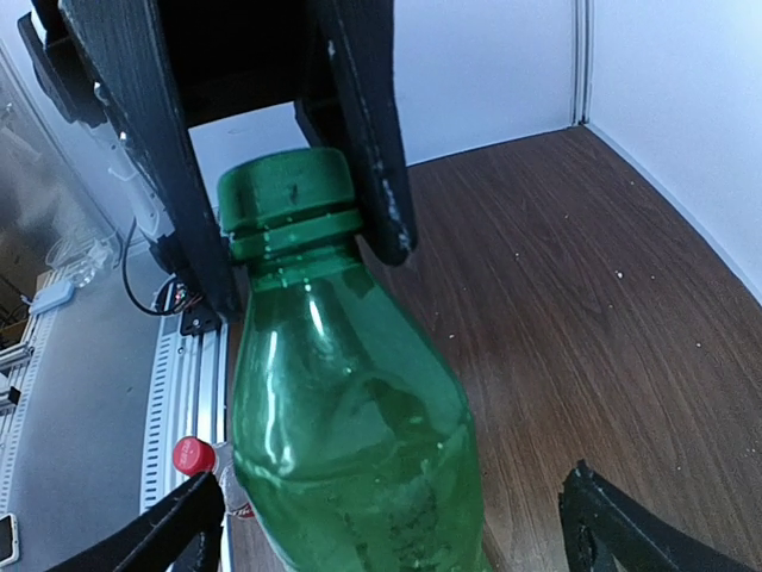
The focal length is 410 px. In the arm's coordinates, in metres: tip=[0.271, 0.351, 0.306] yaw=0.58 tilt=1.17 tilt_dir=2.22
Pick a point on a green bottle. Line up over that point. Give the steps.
Green bottle: at (355, 443)
Going straight down, the gripper lands at: (393, 500)
Gap right in the picture ≈ -0.002 m
Gap up in the picture ≈ 0.005 m
Picture right, in the arm's axes = (cos(yaw), sin(yaw)) = (cos(0.58), sin(0.58)) = (0.836, 0.548)
Picture up, in the arm's axes = (-sin(yaw), cos(yaw)) = (-0.548, 0.836)
Move = gap right × picture right + gap up × picture up = -0.002 × (0.836, 0.548) + 0.005 × (-0.548, 0.836) = (-0.004, 0.003) m
Goal = tip + move = (0.271, 0.351) + (-0.004, 0.003) = (0.267, 0.354) m
Distance to move = √((-0.004)² + 0.003²) = 0.005 m
Lined up before moving (within 0.02 m)? 0.005 < 0.02, so yes
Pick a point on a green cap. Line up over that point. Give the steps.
Green cap: at (283, 201)
Going straight down, the gripper lands at: (393, 500)
Gap right in the picture ≈ -0.009 m
Gap up in the picture ≈ 0.038 m
Picture right, in the arm's axes = (cos(yaw), sin(yaw)) = (cos(0.58), sin(0.58)) = (0.836, 0.548)
Picture up, in the arm's axes = (-sin(yaw), cos(yaw)) = (-0.548, 0.836)
Move = gap right × picture right + gap up × picture up = -0.009 × (0.836, 0.548) + 0.038 × (-0.548, 0.836) = (-0.028, 0.027) m
Goal = tip + move = (0.271, 0.351) + (-0.028, 0.027) = (0.243, 0.378) m
Distance to move = √((-0.028)² + 0.027²) = 0.039 m
Lined up before moving (within 0.02 m)? 0.039 ≥ 0.02, so no
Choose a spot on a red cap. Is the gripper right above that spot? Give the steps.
Red cap: at (194, 458)
Going straight down, the gripper lands at: (393, 500)
Gap right in the picture ≈ -0.165 m
Gap up in the picture ≈ 0.057 m
Picture right, in the arm's axes = (cos(yaw), sin(yaw)) = (cos(0.58), sin(0.58)) = (0.836, 0.548)
Picture up, in the arm's axes = (-sin(yaw), cos(yaw)) = (-0.548, 0.836)
Move = gap right × picture right + gap up × picture up = -0.165 × (0.836, 0.548) + 0.057 × (-0.548, 0.836) = (-0.169, -0.043) m
Goal = tip + move = (0.271, 0.351) + (-0.169, -0.043) = (0.102, 0.308) m
Distance to move = √((-0.169)² + (-0.043)²) = 0.174 m
Lined up (within 0.02 m)? 0.174 ≥ 0.02, so no
